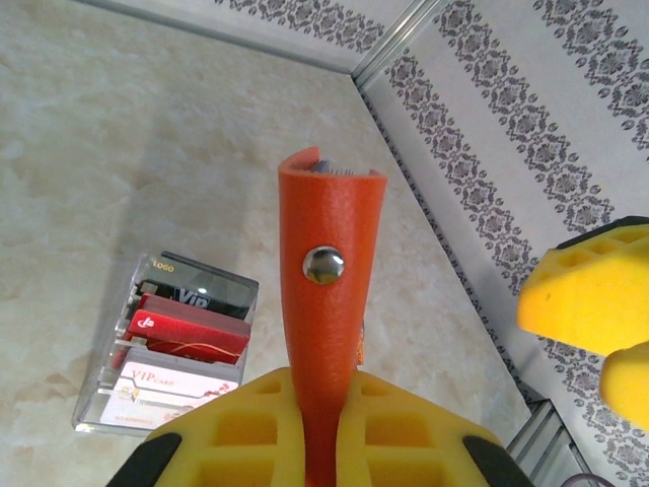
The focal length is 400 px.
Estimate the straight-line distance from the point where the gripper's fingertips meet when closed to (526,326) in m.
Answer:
0.096

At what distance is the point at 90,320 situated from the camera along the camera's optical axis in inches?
12.51

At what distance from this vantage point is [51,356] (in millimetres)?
291

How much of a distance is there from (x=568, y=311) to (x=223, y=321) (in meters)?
0.241

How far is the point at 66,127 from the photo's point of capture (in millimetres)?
384

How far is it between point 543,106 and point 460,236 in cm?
26.2

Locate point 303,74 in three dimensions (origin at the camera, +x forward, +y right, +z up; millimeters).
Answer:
(711, -25, 308)

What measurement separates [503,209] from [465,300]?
0.180m

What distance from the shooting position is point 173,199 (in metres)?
0.420

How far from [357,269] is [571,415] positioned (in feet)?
2.596

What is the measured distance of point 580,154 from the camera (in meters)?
0.618

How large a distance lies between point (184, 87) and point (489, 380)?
1.995ft

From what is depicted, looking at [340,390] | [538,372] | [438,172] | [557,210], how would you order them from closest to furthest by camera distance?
1. [340,390]
2. [557,210]
3. [538,372]
4. [438,172]

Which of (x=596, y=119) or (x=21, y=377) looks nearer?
(x=21, y=377)

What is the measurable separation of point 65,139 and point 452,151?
0.638m

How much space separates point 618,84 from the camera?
57.5cm

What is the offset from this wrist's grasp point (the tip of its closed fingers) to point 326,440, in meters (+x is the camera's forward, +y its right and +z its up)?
(-0.020, 0.001, -0.002)

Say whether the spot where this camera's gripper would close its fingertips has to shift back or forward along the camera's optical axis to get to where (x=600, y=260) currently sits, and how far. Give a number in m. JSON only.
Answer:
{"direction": "forward", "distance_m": 0.051}

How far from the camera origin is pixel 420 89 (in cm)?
79.5

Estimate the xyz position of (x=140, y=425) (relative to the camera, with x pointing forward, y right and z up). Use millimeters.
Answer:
(296, -133, -134)

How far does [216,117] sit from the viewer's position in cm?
51.9

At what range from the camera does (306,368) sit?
2.76 inches

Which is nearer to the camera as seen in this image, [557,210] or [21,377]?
[21,377]

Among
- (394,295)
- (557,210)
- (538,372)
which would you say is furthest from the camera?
(538,372)

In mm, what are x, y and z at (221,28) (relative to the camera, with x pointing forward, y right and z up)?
(622, -151, 342)

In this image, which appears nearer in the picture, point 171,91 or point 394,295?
point 171,91

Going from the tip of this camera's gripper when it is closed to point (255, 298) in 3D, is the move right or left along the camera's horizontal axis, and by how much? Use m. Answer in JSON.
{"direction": "left", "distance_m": 0.055}
